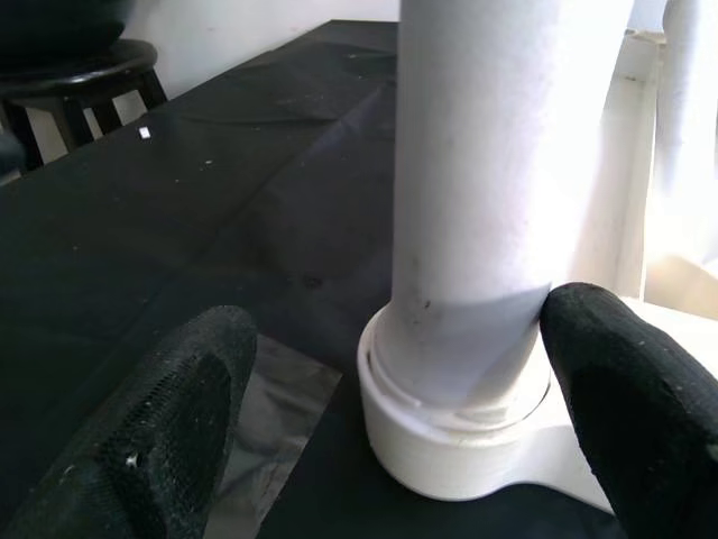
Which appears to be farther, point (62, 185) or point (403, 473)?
point (62, 185)

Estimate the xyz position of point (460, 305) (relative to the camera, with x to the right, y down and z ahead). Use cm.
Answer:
(2.0, 0.8, 9.2)

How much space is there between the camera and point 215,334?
0.08 m

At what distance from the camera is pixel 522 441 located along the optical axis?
11.4 centimetres

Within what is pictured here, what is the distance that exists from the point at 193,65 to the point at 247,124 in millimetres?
574

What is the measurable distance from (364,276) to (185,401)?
16.8 centimetres

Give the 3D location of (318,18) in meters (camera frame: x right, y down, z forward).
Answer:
(-0.074, -0.440, 0.814)

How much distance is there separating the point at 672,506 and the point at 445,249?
5.0cm

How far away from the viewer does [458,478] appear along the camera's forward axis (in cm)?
12.3

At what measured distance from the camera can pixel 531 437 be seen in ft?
0.37

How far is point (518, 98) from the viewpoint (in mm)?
69

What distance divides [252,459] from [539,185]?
131 mm

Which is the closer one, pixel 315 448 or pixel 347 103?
pixel 315 448

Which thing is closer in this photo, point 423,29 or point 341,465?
point 423,29

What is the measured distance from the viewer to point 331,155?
1.152 ft

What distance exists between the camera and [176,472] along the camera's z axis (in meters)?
0.07

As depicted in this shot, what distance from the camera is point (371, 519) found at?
140 mm
